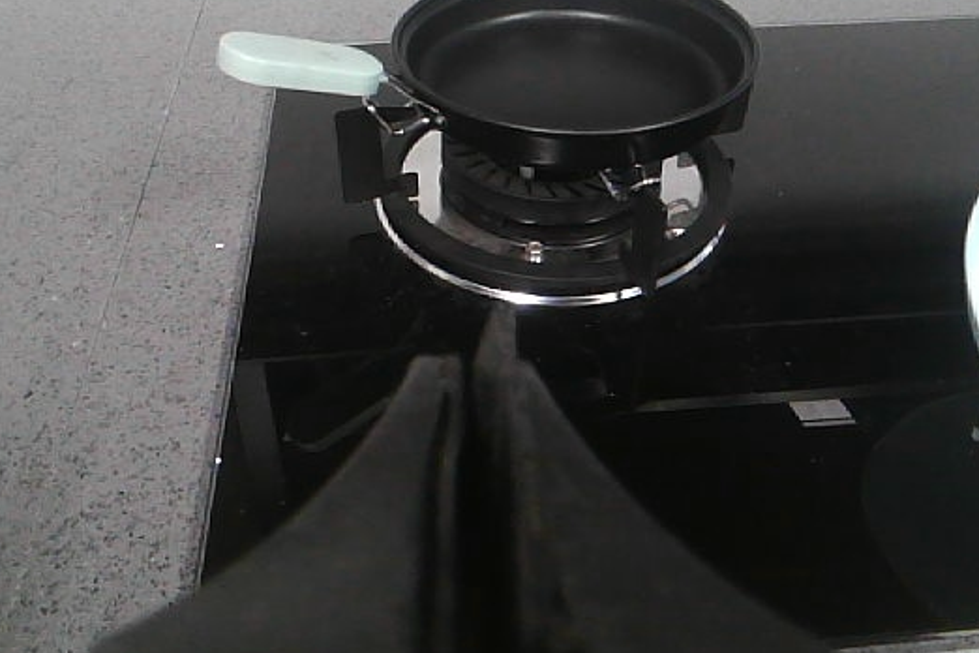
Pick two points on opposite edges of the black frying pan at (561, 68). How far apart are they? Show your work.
Physical span ≈ 22.0 cm
Edges: (224, 69), (754, 69)
Apparent span = 754 - 224 = 530 px
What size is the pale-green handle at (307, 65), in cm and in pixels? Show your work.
Physical span ≈ 6.3 cm
Edges: (217, 54), (383, 75)
Apparent span = √((383 - 217)² + (75 - 54)²) = 167 px
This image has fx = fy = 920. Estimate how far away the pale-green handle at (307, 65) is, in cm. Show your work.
Distance from the camera = focal length · physical span / apparent span = 920 · 6.3 / 167 = 34.7 cm
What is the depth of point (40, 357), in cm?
38.4
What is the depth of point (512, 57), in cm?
46.9
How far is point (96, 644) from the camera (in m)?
0.306
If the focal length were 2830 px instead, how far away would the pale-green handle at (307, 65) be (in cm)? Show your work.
Distance from the camera = focal length · physical span / apparent span = 2830 · 6.3 / 167 = 106.8 cm
